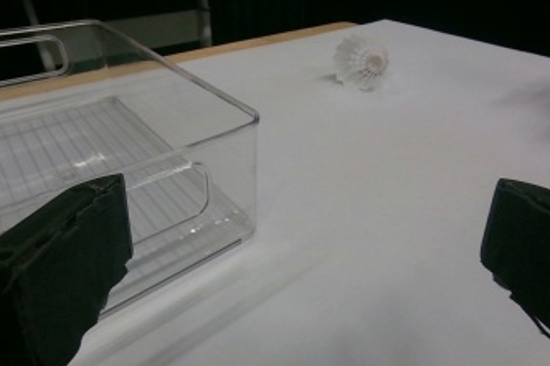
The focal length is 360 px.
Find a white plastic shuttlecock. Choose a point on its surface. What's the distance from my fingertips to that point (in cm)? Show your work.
Where the fingertips would meet: pixel (303, 200), depth ≈ 11.4 cm
White plastic shuttlecock: pixel (360, 56), depth ≈ 42.4 cm
Forward = object depth − fingertip depth = 42.4 − 11.4 = 31.0 cm
Right of the fingertips ≈ 9.5 cm
Down from the fingertips ≈ -15.0 cm
Straight-line distance = √(forward² + right² + down²) = √(31.0² + 9.5² + (-15.0)²) = 35.7 cm
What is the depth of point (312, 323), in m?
0.17
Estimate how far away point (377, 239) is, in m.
0.22
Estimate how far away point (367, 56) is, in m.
0.42
